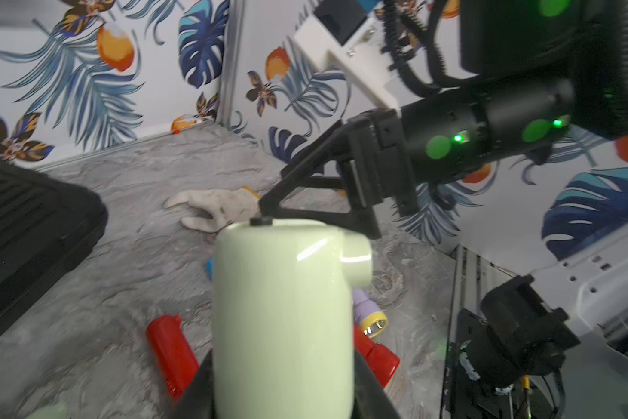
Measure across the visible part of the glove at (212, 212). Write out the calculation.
True span ≈ 8.0 cm
Edges: (211, 190), (213, 232)
Apparent span = √((213 - 211)² + (232 - 190)²) = 42 px
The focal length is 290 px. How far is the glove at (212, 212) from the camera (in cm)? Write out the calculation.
Depth = focal length · true span / apparent span = 290 · 8.0 / 42 = 55.2 cm
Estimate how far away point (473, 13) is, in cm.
17.0
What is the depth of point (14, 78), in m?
0.450
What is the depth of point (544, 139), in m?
0.187
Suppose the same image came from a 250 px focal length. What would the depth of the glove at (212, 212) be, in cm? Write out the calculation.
Depth = focal length · true span / apparent span = 250 · 8.0 / 42 = 47.6 cm
